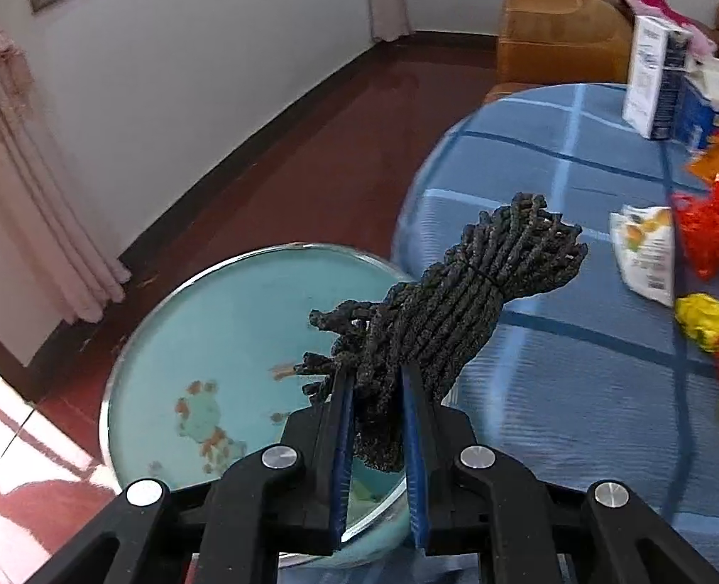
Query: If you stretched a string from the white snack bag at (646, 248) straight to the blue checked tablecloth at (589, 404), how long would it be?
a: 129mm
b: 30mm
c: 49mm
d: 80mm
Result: a
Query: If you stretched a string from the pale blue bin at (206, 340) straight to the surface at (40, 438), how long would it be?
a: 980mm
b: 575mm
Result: a
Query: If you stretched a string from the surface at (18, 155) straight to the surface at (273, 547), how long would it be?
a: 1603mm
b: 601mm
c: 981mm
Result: c
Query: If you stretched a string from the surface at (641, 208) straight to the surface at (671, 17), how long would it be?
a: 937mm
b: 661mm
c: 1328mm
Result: c
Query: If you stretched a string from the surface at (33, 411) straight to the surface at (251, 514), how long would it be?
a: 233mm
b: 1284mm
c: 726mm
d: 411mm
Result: b
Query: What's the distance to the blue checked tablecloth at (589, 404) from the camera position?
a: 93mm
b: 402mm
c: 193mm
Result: c
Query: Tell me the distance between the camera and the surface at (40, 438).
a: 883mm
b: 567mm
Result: a
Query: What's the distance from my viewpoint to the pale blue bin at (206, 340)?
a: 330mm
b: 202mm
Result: a
